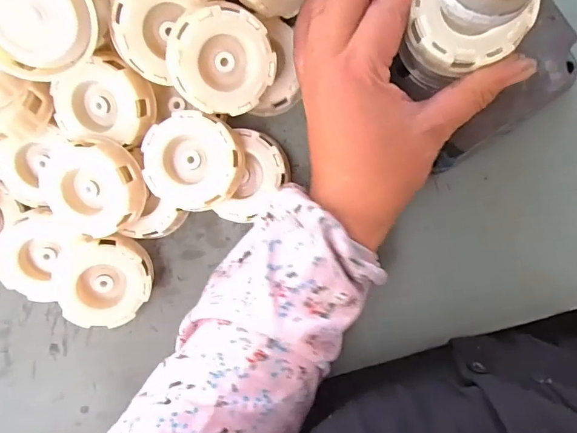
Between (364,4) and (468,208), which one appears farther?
(468,208)

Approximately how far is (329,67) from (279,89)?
68mm

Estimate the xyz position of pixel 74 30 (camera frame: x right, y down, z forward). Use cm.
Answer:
(-11.7, -10.2, 24.2)

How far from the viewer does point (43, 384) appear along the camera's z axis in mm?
324

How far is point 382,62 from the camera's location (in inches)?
8.68

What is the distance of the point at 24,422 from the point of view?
328mm

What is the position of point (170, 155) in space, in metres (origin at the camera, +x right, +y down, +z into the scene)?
(-0.075, -0.038, 0.279)

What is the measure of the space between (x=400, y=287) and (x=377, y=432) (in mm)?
109

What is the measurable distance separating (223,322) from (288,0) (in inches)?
7.68

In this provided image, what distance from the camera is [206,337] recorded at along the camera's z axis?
253 mm

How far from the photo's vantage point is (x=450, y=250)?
29.7cm

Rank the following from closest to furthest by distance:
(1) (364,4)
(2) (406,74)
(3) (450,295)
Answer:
(1) (364,4) → (2) (406,74) → (3) (450,295)

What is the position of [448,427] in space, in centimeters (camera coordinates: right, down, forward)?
(7.3, 9.6, 20.1)

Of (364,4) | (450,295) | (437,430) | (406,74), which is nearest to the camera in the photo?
(437,430)

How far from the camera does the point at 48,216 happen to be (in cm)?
28.8

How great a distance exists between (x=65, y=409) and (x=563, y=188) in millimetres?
381

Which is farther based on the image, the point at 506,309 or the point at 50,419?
the point at 50,419

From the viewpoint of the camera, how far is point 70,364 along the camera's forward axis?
12.70 inches

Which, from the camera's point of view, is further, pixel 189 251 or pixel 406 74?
pixel 189 251

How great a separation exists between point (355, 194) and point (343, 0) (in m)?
0.099

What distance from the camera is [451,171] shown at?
295mm

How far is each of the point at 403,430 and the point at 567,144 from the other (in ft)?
0.702

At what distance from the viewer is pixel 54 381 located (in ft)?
1.063
